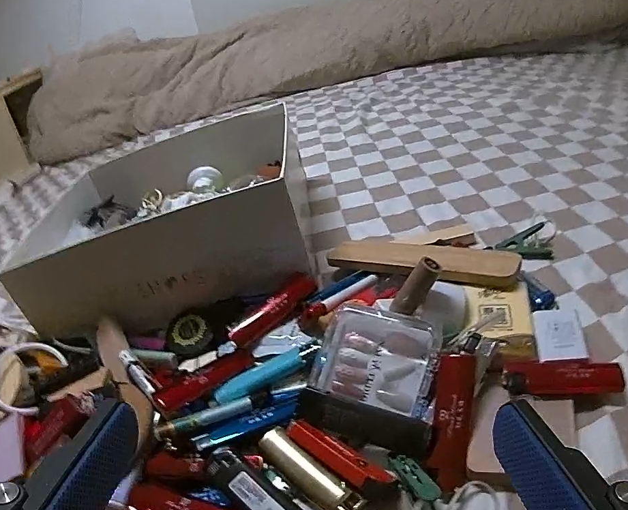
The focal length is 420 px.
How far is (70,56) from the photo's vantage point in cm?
107.4

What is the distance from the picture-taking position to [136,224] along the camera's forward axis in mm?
313

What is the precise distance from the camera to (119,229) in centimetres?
31.4

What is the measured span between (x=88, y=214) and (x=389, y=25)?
82.2 cm

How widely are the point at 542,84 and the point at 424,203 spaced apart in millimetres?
527

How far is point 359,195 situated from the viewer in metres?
0.509

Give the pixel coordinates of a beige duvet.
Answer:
[348,43]

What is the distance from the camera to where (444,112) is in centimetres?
68.6

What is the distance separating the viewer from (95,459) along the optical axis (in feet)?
0.257

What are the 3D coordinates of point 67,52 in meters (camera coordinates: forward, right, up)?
(1.142, -0.837, 0.707)

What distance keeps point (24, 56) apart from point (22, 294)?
4.479ft

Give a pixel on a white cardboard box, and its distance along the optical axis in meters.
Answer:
(176, 262), 0.334 meters

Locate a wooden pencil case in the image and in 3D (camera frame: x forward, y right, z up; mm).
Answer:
(477, 265), at (303, 124, -7)

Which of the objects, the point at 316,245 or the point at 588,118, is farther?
the point at 588,118

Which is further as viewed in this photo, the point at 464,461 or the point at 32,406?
the point at 32,406

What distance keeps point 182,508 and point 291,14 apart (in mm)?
1204

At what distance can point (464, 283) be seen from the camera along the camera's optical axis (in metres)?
0.303

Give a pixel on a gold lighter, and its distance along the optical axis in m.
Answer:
(314, 474), 0.214 m

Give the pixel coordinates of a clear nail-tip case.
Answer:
(374,365)

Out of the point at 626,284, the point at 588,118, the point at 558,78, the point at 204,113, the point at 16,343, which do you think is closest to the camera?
the point at 626,284

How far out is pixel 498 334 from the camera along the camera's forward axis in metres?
0.250

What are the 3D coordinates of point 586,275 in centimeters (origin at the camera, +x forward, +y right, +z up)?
(30.2, 23.0, -1.4)
